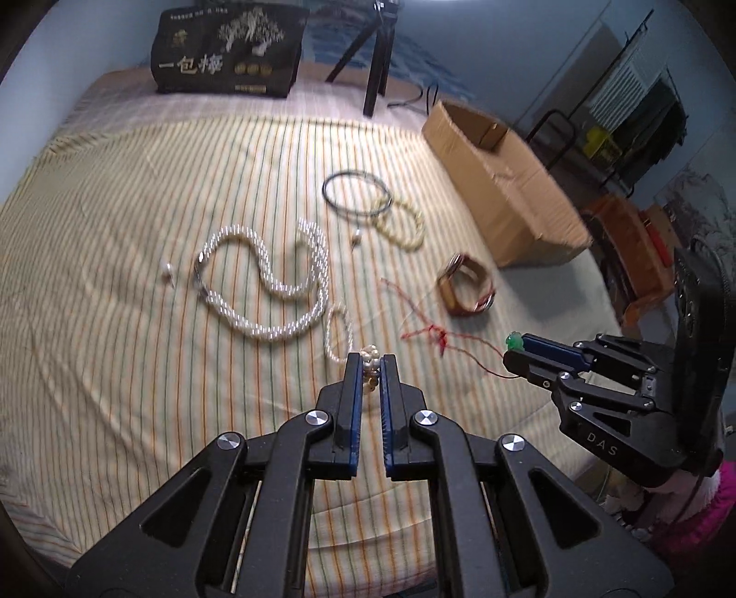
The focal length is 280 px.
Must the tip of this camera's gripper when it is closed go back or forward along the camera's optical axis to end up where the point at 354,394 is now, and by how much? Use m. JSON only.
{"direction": "back", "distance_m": 0.038}

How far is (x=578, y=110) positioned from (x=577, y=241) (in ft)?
6.970

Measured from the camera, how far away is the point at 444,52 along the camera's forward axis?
1.240m

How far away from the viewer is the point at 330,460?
6.5 centimetres

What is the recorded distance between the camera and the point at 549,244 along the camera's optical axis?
0.250m

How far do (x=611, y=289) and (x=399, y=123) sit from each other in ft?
4.935

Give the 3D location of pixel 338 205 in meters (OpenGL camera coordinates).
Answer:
(-0.028, 0.078, -0.252)

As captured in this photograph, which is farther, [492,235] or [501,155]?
[501,155]

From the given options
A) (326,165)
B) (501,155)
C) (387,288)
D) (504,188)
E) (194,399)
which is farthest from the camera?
(501,155)

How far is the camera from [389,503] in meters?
0.154

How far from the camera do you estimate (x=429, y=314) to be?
234 millimetres

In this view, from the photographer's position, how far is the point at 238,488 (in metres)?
0.055

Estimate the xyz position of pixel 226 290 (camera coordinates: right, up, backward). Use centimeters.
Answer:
(-10.3, 0.0, -18.7)

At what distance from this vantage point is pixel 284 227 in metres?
0.227

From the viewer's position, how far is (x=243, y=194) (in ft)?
0.750

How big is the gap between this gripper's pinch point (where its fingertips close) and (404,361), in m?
0.084

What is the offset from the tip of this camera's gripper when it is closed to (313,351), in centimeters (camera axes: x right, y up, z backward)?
(-3.8, -0.7, -5.9)

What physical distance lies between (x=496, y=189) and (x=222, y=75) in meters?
0.395

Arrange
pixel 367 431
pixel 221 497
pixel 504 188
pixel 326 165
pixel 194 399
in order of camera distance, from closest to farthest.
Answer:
pixel 221 497 → pixel 194 399 → pixel 367 431 → pixel 326 165 → pixel 504 188

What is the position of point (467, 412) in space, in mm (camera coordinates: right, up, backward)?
(79, -98, -204)

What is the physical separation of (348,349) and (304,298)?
49 mm

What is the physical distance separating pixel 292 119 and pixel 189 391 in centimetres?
31.9

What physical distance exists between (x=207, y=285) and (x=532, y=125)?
2519 mm

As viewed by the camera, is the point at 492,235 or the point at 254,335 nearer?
the point at 254,335

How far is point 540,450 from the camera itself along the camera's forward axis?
20.7 centimetres

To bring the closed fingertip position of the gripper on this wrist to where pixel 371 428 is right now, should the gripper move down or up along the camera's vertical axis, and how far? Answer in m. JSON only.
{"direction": "down", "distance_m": 0.059}

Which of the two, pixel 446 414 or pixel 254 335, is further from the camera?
pixel 446 414
